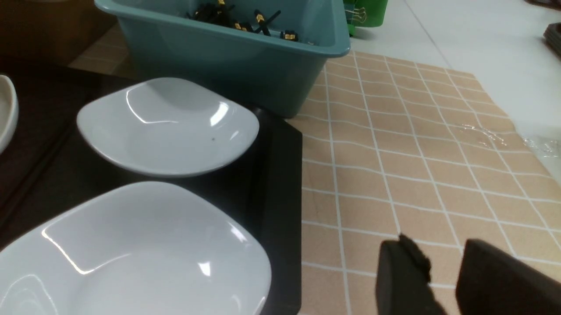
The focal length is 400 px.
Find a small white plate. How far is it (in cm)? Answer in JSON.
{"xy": [166, 129], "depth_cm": 35.7}
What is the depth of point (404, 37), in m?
0.720
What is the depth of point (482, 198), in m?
0.384
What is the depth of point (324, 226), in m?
0.320
